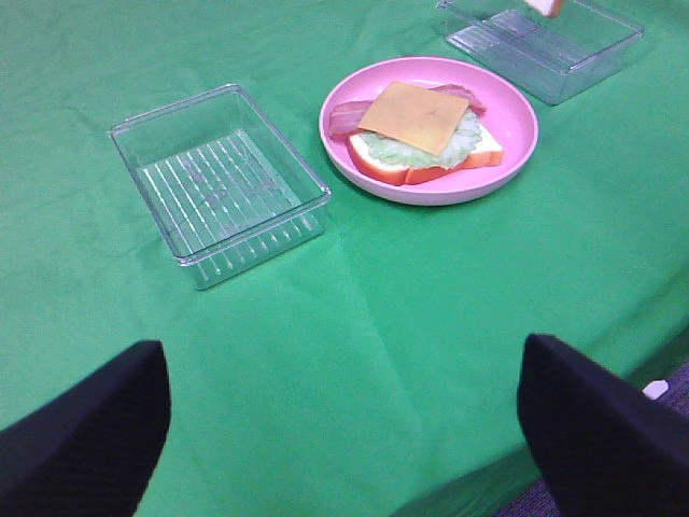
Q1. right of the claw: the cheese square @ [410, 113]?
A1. yes

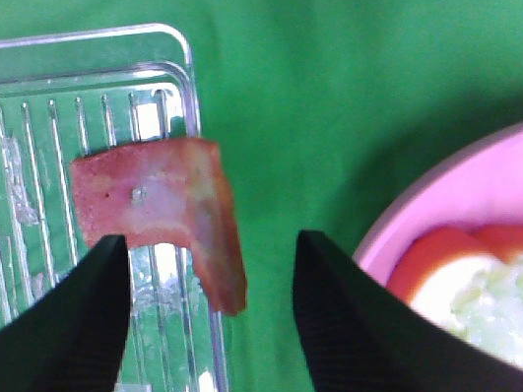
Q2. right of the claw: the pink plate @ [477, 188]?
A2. yes

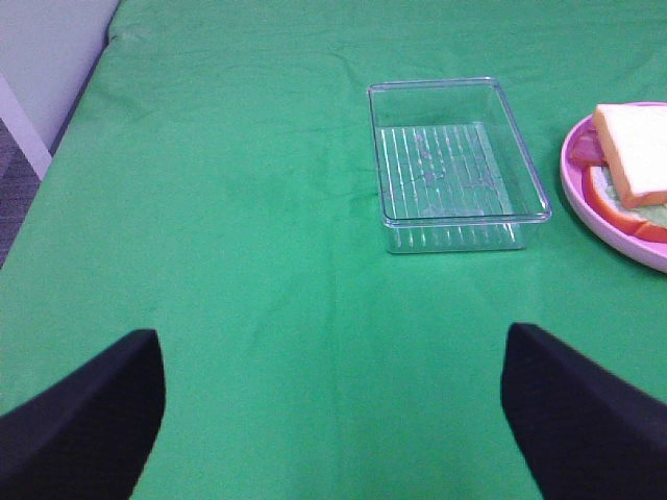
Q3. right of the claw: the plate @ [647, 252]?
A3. yes

